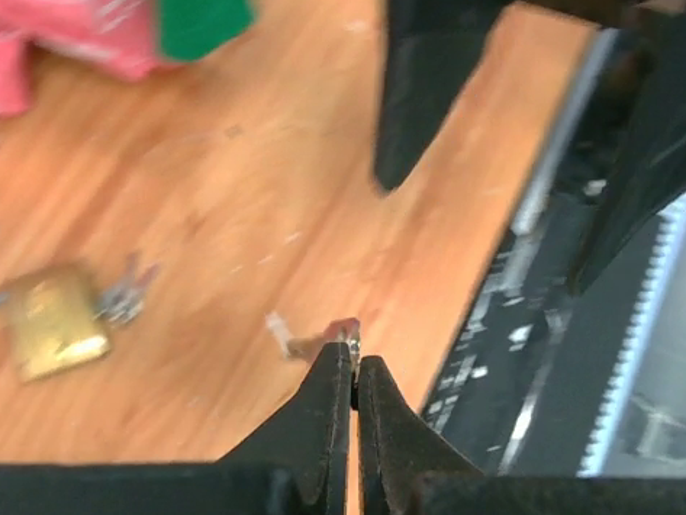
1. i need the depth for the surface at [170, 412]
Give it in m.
0.409
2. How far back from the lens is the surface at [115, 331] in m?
0.419
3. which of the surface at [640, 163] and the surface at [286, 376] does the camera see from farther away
surface at [286, 376]
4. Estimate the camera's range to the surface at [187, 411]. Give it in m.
0.411
